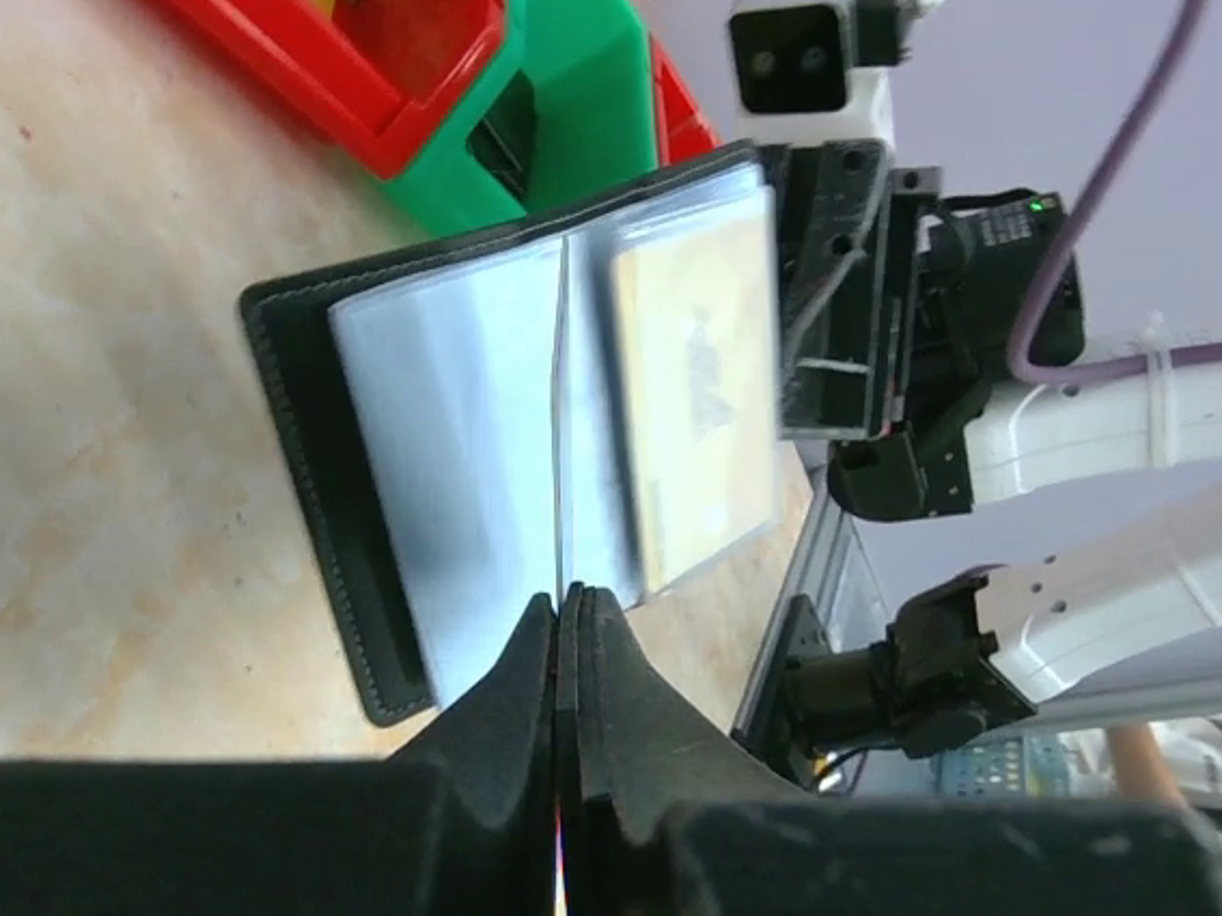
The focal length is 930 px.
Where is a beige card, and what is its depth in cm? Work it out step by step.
Location: (697, 274)
Endpoints: (689, 220), (716, 555)
Apparent size = sqrt((716 - 689)^2 + (555 - 220)^2) = 336 px
Actual size ≈ 8.5 cm
Depth = focal length * actual size / apparent size = 930 * 8.5 / 336 = 23.5 cm
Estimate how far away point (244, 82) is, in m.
0.334
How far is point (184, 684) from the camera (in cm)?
25.4
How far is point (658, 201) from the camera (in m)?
0.211
